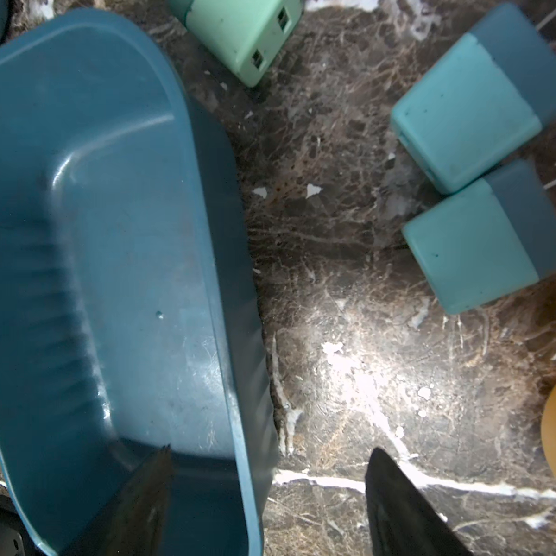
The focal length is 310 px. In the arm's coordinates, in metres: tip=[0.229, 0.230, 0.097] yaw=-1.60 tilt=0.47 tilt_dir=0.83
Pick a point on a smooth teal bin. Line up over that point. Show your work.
Smooth teal bin: pixel (85, 209)
Spot straight below the gripper: (321, 355)
Error right in the image ≈ -0.154 m
Error up in the image ≈ 0.076 m
Image right, in the arm's axes = (cos(yaw), sin(yaw)) = (cos(-1.60), sin(-1.60)) = (-0.029, -1.000)
Image up, in the arm's axes = (-sin(yaw), cos(yaw)) = (1.000, -0.029)
Move = error right × image right + error up × image up = -0.154 × (-0.029, -1.000) + 0.076 × (1.000, -0.029) = (0.080, 0.152) m
Target = tip + move = (0.229, 0.230) + (0.080, 0.152) = (0.309, 0.382) m
Length of the move = √(0.080² + 0.152²) = 0.172 m
Lined up before the move (within 0.02 m)? 0.172 ≥ 0.02, so no
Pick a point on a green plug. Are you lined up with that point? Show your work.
Green plug: pixel (242, 29)
Spot straight below the gripper: (321, 355)
Error right in the image ≈ -0.033 m
Error up in the image ≈ 0.143 m
Image right, in the arm's axes = (cos(yaw), sin(yaw)) = (cos(-1.60), sin(-1.60)) = (-0.029, -1.000)
Image up, in the arm's axes = (-sin(yaw), cos(yaw)) = (1.000, -0.029)
Move = error right × image right + error up × image up = -0.033 × (-0.029, -1.000) + 0.143 × (1.000, -0.029) = (0.144, 0.029) m
Target = tip + move = (0.229, 0.230) + (0.144, 0.029) = (0.373, 0.259) m
Length of the move = √(0.144² + 0.029²) = 0.147 m
Lined up (within 0.02 m)? 0.147 ≥ 0.02, so no
